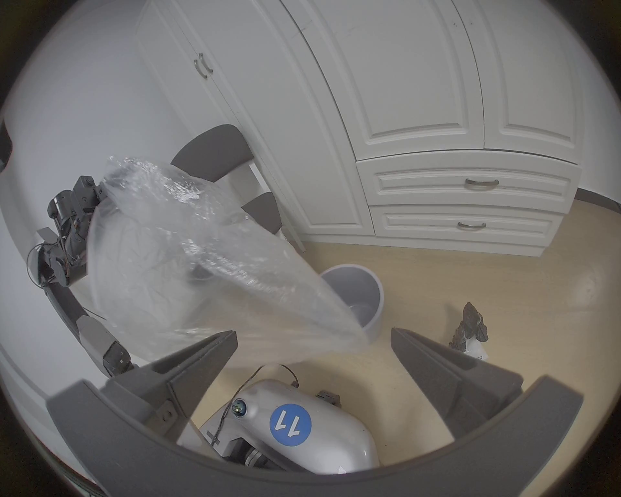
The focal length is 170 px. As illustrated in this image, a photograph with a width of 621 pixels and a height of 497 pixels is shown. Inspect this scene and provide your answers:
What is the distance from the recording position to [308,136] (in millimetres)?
518

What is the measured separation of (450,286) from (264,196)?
2.729 ft

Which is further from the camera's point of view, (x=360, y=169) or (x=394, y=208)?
(x=394, y=208)

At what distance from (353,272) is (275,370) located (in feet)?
1.696

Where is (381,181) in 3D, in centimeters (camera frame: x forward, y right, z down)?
(52.5, 24.5, -23.2)

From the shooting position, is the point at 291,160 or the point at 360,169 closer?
the point at 360,169

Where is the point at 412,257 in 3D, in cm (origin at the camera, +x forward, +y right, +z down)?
(68.2, 45.6, 3.6)

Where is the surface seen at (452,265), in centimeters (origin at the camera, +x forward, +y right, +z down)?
(56.4, 58.8, 6.9)

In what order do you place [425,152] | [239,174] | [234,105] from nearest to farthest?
[425,152], [234,105], [239,174]

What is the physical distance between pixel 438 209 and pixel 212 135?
3.001ft

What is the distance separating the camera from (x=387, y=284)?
0.653m

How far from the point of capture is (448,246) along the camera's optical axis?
23.49 inches

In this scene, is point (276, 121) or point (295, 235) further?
point (295, 235)

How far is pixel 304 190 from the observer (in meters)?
0.731

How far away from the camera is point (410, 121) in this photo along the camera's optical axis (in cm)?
34.4

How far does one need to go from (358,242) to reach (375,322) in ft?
1.771

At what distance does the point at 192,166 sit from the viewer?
57.4cm

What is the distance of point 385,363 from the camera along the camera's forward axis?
461 millimetres

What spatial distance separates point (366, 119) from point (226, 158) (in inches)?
21.69

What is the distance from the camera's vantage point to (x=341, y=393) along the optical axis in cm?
44.7

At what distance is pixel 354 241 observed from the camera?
865 millimetres

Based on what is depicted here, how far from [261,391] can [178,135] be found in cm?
132.0

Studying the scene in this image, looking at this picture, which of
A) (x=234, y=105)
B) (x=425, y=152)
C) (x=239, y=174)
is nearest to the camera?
(x=425, y=152)
